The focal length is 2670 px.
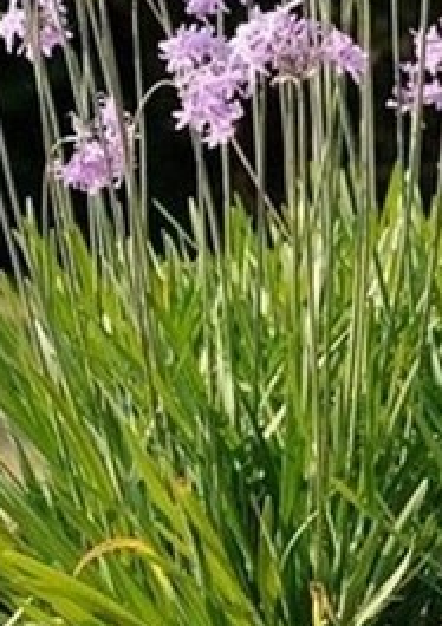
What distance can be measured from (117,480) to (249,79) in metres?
0.48

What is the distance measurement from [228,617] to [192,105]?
0.53 meters

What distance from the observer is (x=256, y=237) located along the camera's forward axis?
132 inches

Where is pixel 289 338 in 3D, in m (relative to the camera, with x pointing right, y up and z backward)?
(0.07, -0.03, -2.85)

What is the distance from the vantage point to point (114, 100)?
2802 mm

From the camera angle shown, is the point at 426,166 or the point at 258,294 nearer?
the point at 258,294

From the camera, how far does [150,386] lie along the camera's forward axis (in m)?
2.91

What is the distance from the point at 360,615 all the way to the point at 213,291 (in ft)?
1.64

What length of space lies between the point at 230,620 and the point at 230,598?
34 millimetres

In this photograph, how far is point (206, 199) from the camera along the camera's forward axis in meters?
2.88

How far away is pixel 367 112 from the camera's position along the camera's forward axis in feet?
8.91

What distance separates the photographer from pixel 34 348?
3065 millimetres

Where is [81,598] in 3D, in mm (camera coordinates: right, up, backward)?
(-145, -298, -2794)

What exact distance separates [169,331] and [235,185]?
18.9ft

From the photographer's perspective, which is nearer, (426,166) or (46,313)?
(46,313)

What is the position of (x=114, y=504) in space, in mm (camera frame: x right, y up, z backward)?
(-116, -209, -2919)

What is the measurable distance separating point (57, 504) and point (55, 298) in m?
0.26

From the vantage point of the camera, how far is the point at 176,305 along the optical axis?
10.5ft

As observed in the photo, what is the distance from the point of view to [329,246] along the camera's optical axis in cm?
279

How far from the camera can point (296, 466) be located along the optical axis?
281 centimetres

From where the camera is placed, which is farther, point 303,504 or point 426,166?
point 426,166
